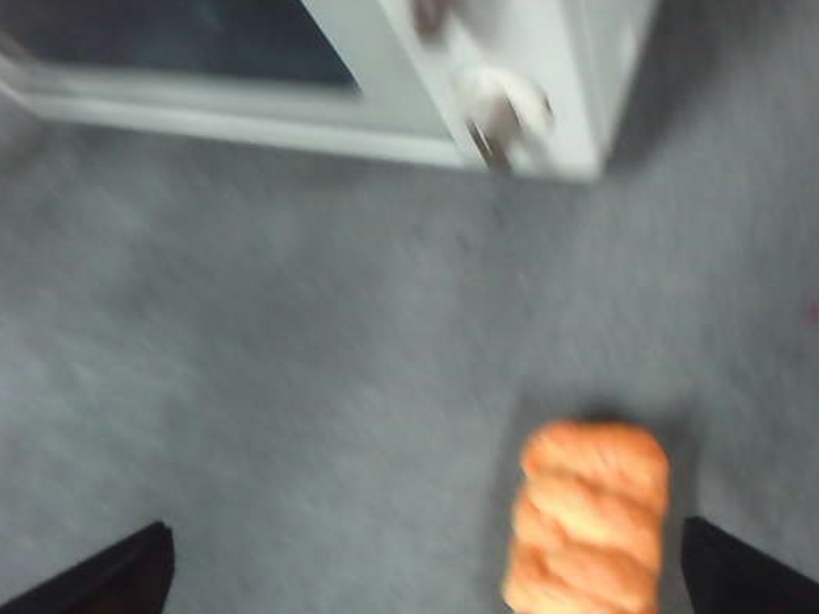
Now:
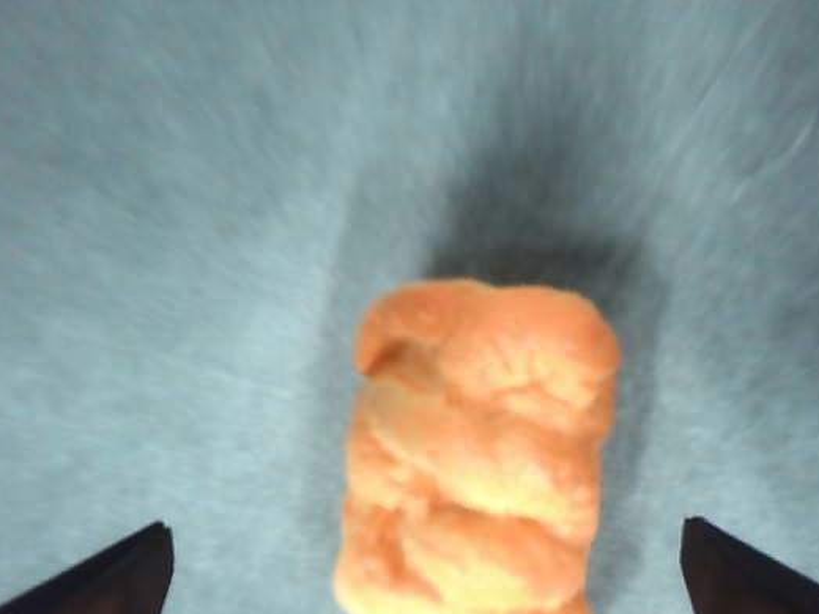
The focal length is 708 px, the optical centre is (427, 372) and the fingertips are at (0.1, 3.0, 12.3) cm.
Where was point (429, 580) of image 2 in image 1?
[562, 575]
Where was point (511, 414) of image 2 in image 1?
[608, 489]
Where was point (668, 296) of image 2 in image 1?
[701, 448]
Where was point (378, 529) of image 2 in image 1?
[533, 555]
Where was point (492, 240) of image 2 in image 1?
[598, 415]
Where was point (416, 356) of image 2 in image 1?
[557, 459]
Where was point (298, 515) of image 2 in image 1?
[474, 583]
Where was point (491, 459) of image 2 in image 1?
[597, 509]
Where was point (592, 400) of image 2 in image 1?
[653, 483]
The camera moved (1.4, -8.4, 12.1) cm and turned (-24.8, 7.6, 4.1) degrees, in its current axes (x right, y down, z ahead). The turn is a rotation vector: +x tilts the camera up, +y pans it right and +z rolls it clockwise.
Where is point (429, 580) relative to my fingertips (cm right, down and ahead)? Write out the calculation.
Match in image 1: (562, 575)
Lens distortion: small
Without the rotation = (562, 575) rotated by (24.8, -7.6, -4.1) degrees = (466, 255)
Disparity in y = 255 - 580 = -325 px
Pixels from centre = 255 - 372 = -117 px
Depth = (focal length · move down - pixels from centre · move ahead) / disparity = (708 · (-8.4) - (-117) · 12.1) / (-325) = (-5947.2 - (-1415.7)) / (-325) = -4531.5 / (-325) = 13.9 cm
Right of the camera = (x - centre x) · depth / focal length = (429 - 427) · 13.9 / 708 = 0.0 cm
Down from the camera = (y - centre y) · depth / focal length = (580 - 372) · 13.9 / 708 = 4.1 cm
From the fingertips = (right, down, depth) - fingertips = (0.0, 4.1, 13.9) - (0.1, 3.0, 12.3) = (-0.1, 1.1, 1.6) cm
Between the fingers? maybe
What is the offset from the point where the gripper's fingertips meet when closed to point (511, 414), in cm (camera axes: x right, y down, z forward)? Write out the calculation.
Match in image 1: (608, 489)
Lens distortion: small
Without the rotation = (608, 489) rotated by (24.8, -7.6, -4.1) degrees = (509, 167)
Disparity in y = 167 - 414 = -247 px
Pixels from centre = 167 - 372 = -205 px
Depth = (focal length · move down - pixels from centre · move ahead) / disparity = (708 · (-8.4) - (-205) · 12.1) / (-247) = (-5947.2 - (-2480.5)) / (-247) = -3466.7 / (-247) = 14.0 cm
Right of the camera = (x - centre x) · depth / focal length = (511 - 427) · 14.0 / 708 = 1.7 cm
Down from the camera = (y - centre y) · depth / focal length = (414 - 372) · 14.0 / 708 = 0.8 cm
From the fingertips = (right, down, depth) - fingertips = (1.7, 0.8, 14.0) - (0.1, 3.0, 12.3) = (1.6, -2.2, 1.7) cm
Between the fingers? no
